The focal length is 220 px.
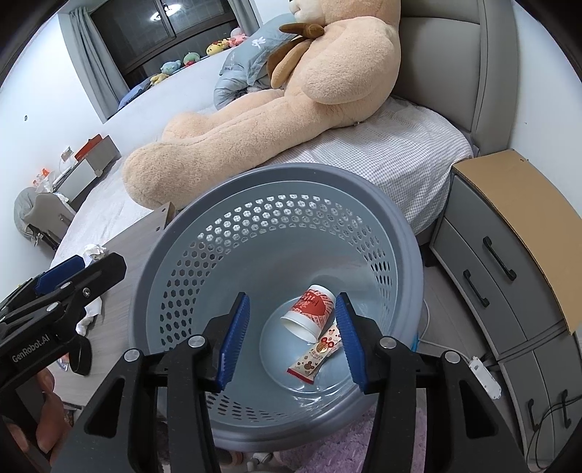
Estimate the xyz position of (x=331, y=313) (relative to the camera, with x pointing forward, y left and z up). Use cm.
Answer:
(35.2, -6.4, -10.7)

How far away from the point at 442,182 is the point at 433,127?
0.17 metres

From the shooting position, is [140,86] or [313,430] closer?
[313,430]

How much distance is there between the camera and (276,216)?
28.4cm

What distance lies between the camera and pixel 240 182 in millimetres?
247

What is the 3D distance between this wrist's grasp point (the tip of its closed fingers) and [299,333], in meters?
0.26

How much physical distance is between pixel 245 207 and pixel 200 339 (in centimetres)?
21.4

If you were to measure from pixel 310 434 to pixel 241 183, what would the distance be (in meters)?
0.24

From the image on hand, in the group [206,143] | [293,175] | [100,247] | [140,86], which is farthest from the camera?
[140,86]

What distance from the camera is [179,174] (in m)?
0.40

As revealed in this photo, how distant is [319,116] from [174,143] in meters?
0.34

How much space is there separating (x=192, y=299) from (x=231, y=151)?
33.3 centimetres

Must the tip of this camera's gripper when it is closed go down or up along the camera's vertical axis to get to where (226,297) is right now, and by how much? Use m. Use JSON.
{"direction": "down", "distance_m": 0.034}

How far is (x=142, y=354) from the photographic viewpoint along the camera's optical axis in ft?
0.21

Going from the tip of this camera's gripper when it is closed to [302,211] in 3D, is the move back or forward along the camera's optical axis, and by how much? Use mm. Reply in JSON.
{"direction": "forward", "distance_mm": 138}

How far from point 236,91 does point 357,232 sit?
1056 mm

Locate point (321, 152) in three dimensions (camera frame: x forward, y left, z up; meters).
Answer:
(0.489, -0.068, 0.225)

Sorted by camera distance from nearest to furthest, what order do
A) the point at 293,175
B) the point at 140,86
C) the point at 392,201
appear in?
the point at 392,201, the point at 293,175, the point at 140,86

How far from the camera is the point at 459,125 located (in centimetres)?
45.2

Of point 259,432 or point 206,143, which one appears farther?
point 206,143

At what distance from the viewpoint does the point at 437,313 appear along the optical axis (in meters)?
0.63

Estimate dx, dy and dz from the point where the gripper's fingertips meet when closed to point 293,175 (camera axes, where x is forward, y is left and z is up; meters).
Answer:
(0.102, 0.000, 0.115)

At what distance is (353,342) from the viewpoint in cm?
8.4

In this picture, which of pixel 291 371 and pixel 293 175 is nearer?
pixel 293 175

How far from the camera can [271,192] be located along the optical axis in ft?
0.84

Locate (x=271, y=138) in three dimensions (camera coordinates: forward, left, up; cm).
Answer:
(45.4, 4.6, 24.4)

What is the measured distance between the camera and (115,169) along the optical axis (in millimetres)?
1180
